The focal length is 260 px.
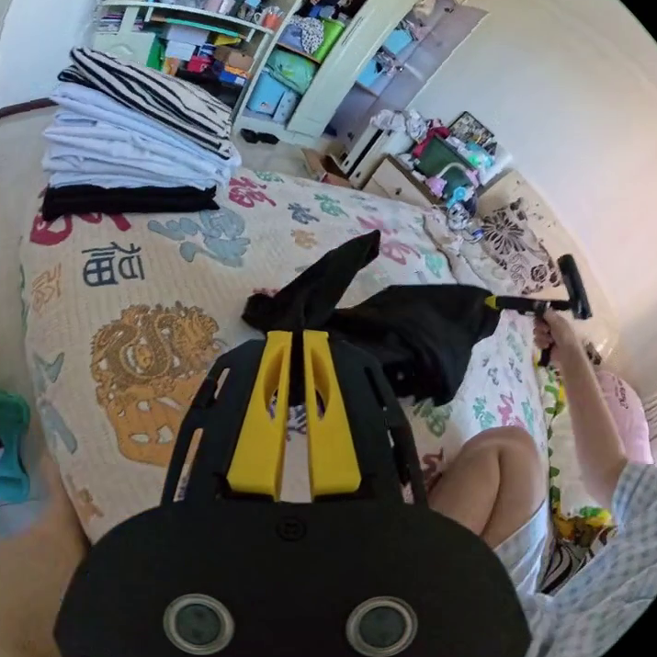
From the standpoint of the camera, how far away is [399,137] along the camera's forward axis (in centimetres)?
145.4

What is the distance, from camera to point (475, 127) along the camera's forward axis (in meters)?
1.44

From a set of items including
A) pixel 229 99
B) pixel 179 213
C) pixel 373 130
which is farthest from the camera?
pixel 373 130

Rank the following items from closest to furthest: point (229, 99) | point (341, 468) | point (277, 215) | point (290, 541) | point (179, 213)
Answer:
point (290, 541) < point (341, 468) < point (179, 213) < point (277, 215) < point (229, 99)

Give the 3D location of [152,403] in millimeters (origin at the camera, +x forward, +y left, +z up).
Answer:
(213, 173, -77)

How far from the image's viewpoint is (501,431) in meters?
0.35

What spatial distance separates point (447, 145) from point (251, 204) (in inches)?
63.93

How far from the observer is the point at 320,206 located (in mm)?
602

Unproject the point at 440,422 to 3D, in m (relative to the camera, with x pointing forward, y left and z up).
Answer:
(0.419, -0.200, -0.164)

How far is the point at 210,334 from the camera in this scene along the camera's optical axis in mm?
286

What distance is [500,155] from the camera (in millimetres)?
1361

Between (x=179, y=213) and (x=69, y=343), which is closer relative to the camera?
(x=69, y=343)

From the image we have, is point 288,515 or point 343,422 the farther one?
point 343,422

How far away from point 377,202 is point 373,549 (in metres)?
0.98

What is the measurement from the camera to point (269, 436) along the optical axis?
72 mm

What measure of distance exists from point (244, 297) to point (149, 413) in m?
0.19

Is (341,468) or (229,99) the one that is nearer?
(341,468)

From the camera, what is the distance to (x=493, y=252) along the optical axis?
1.32m

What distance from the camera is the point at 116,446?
173 mm

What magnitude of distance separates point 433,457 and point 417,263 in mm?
537

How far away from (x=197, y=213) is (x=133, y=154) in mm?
150

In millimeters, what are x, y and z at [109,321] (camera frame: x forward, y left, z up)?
(217, 238, 7)

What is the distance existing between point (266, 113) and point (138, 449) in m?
2.40
